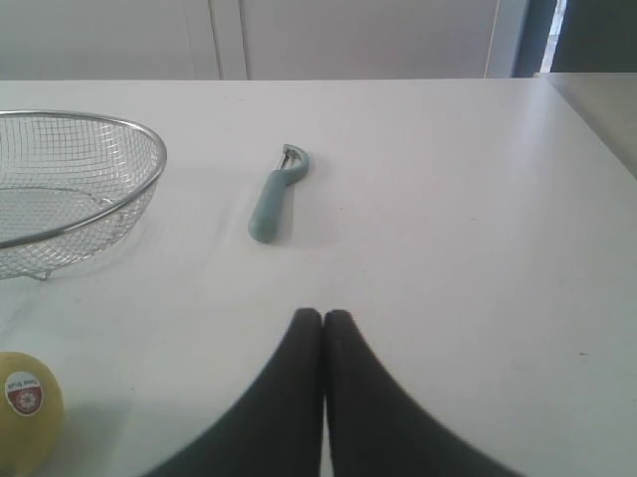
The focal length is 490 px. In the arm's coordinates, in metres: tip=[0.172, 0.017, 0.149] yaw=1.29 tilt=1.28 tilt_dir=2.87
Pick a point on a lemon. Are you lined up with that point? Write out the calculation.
Lemon: at (25, 411)
Spot straight below the gripper: below the image
Error right in the image ≈ -0.143 m
Error up in the image ≈ 0.059 m
Image right, in the arm's axes = (cos(yaw), sin(yaw)) = (cos(1.29), sin(1.29)) = (0.277, 0.961)
Image up, in the arm's axes = (-sin(yaw), cos(yaw)) = (-0.961, 0.277)
Move = error right · image right + error up · image up = -0.143 · (0.277, 0.961) + 0.059 · (-0.961, 0.277) = (-0.096, -0.121) m
New position = tip + move = (0.172, 0.017) + (-0.096, -0.121) = (0.076, -0.104) m
Length of the move = √((-0.096)² + (-0.121)²) = 0.154 m
Lined up (within 0.02 m)? 0.154 ≥ 0.02, so no
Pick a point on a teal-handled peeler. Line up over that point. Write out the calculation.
Teal-handled peeler: at (271, 204)
Spot straight below the gripper: below the image
Error right in the image ≈ -0.043 m
Error up in the image ≈ 0.278 m
Image right, in the arm's axes = (cos(yaw), sin(yaw)) = (cos(1.29), sin(1.29)) = (0.277, 0.961)
Image up, in the arm's axes = (-sin(yaw), cos(yaw)) = (-0.961, 0.277)
Move = error right · image right + error up · image up = -0.043 · (0.277, 0.961) + 0.278 · (-0.961, 0.277) = (-0.279, 0.036) m
New position = tip + move = (0.172, 0.017) + (-0.279, 0.036) = (-0.107, 0.053) m
Length of the move = √((-0.279)² + 0.036²) = 0.281 m
Lined up already (within 0.02 m)? 0.281 ≥ 0.02, so no
